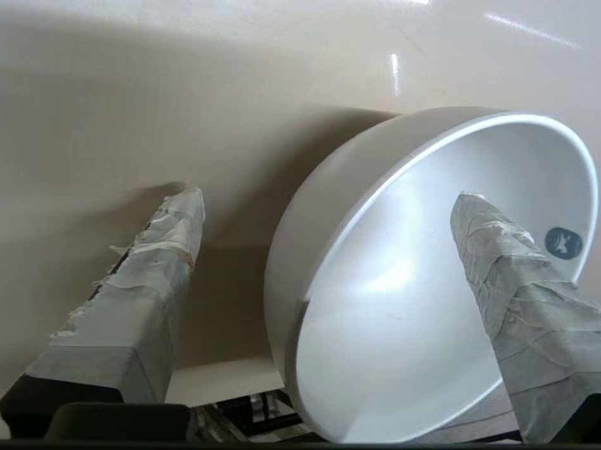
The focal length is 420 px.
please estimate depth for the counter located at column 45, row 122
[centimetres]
10.5cm
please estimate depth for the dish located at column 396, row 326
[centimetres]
16.9cm
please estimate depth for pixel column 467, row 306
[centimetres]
17.1cm
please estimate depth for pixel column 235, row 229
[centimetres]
14.6cm
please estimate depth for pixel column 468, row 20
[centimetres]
15.1cm
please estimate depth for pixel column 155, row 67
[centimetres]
11.1cm
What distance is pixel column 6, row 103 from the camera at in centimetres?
9.9cm
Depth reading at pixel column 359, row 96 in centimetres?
14.5cm
